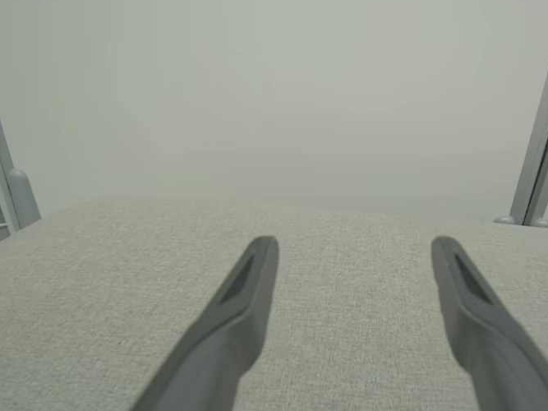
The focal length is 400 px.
| the surface at x=135, y=22 distance from lens | 73.1 centimetres. |
| proximity winner the surface at x=146, y=71 vs the surface at x=533, y=385 | The surface at x=533, y=385. |
| the surface at x=241, y=143 vs the surface at x=272, y=375 closest | The surface at x=272, y=375. |
